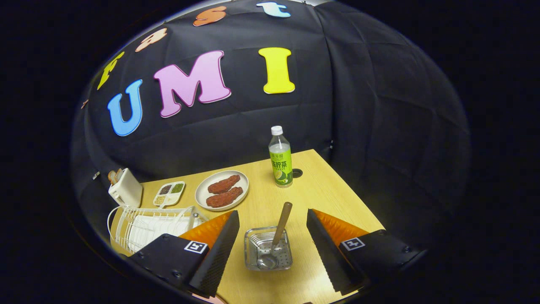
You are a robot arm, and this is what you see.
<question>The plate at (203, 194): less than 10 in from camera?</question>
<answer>No</answer>
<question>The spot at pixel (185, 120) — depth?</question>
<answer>Its depth is about 20.4 in.</answer>
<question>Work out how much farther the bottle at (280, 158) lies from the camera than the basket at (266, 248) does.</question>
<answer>5.6 in, approximately.</answer>
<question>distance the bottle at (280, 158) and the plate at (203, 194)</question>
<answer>12.1 in</answer>
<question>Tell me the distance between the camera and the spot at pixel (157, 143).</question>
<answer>Roughly 20.1 in from the viewpoint.</answer>
